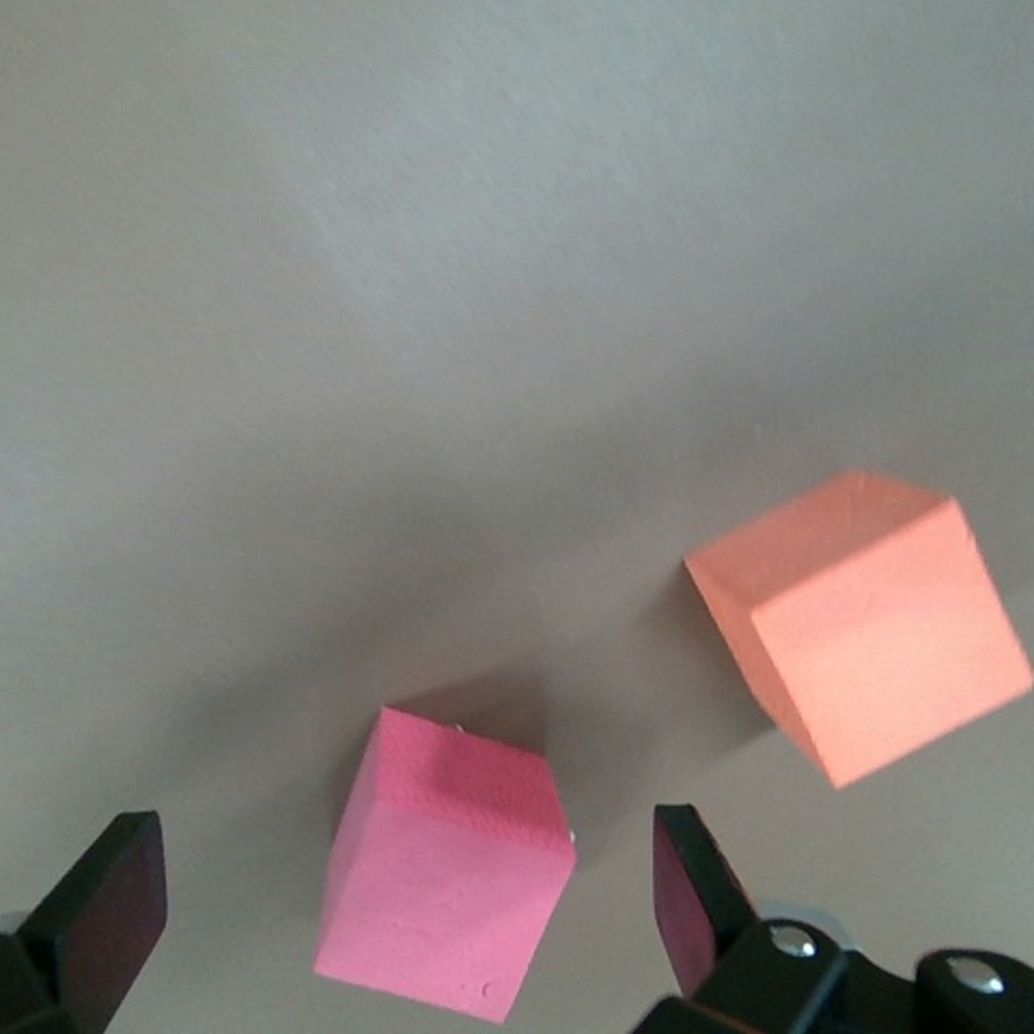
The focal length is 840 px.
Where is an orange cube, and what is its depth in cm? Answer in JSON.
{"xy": [862, 625], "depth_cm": 22.3}
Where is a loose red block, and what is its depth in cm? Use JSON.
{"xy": [442, 892], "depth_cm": 23.7}
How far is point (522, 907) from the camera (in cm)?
23.8
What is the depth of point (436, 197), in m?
0.247
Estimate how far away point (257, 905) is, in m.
0.298
